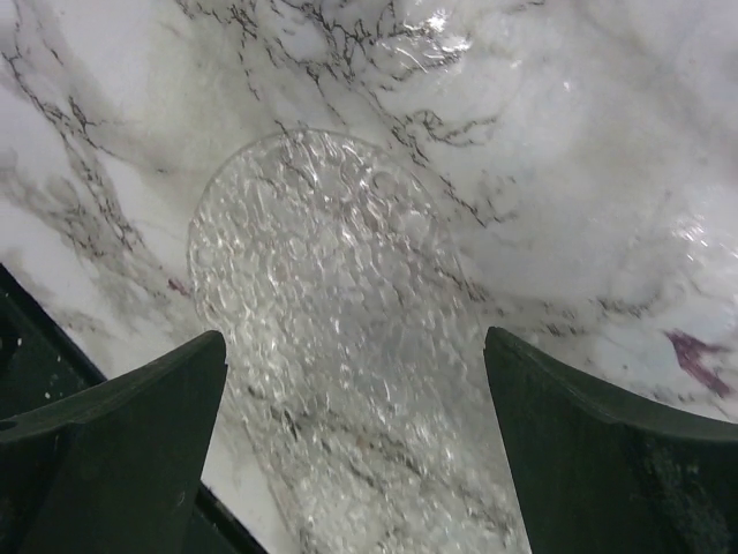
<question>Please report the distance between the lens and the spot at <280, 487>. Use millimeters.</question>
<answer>Roughly 214 millimeters.</answer>
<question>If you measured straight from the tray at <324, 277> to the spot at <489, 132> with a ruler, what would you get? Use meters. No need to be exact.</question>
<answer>0.08 meters</answer>
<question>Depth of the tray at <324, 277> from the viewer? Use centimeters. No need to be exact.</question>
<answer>Its depth is about 18 centimeters.</answer>
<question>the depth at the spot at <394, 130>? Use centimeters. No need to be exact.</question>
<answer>Roughly 16 centimeters from the viewpoint.</answer>
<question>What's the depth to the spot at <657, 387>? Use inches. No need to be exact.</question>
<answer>Somewhere near 6 inches.</answer>
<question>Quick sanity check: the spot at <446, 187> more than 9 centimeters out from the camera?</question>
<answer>yes</answer>
